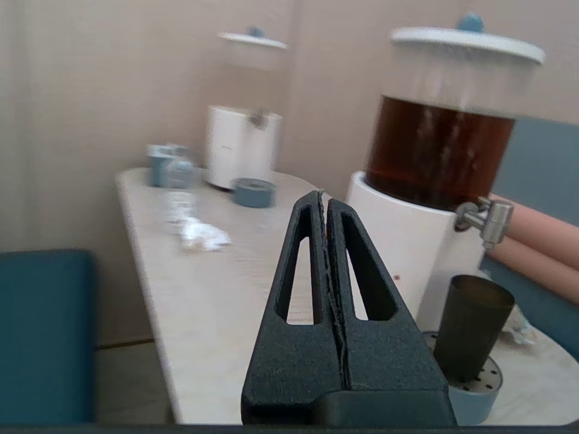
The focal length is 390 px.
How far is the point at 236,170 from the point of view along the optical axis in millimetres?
1243

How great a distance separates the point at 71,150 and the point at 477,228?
1.199m

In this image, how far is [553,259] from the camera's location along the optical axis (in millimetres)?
1363

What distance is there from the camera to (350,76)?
5.072 ft

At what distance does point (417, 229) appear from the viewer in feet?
1.726

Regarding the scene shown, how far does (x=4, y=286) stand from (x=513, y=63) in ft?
4.387

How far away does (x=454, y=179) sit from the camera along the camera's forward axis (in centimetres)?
52.2

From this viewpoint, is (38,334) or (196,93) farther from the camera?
(196,93)

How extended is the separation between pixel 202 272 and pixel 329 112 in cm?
98.6

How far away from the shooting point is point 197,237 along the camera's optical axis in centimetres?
87.2

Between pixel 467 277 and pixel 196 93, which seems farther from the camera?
pixel 196 93

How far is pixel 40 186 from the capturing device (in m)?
1.240

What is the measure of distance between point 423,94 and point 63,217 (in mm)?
1226

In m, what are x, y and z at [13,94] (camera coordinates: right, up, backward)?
(-0.786, 0.350, -1.117)

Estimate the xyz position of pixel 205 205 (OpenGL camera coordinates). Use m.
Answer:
(-0.243, 0.032, -1.141)

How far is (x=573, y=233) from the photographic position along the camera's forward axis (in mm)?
1305

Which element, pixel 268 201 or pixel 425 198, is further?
pixel 268 201

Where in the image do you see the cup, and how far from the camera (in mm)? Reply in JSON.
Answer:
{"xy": [471, 329], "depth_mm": 484}
